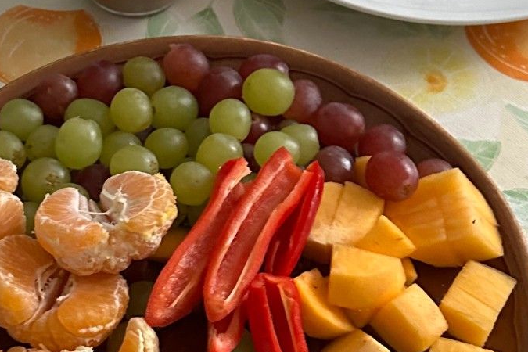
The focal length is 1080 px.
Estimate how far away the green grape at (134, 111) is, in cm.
78.6
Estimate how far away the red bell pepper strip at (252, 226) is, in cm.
71.9
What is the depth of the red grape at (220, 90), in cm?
80.4
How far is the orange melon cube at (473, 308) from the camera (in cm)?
70.1
